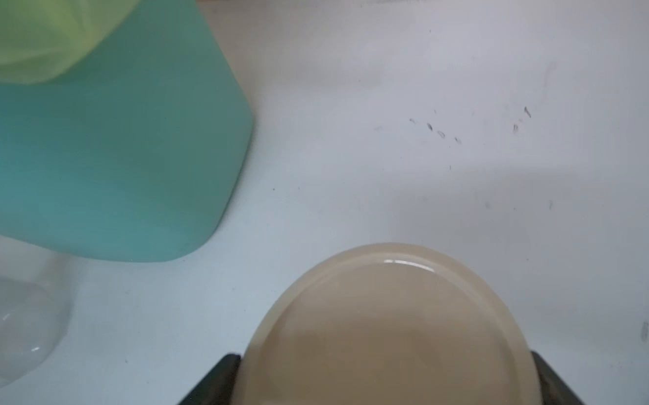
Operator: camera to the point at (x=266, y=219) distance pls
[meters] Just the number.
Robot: 0.325
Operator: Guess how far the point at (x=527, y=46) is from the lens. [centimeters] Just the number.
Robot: 34.5
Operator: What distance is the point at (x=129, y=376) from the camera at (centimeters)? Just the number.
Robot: 29.3
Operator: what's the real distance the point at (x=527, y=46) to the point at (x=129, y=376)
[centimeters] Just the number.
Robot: 49.0
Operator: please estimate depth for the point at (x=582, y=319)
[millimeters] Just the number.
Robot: 223
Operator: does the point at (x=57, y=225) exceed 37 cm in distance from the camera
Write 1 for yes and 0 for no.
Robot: 0
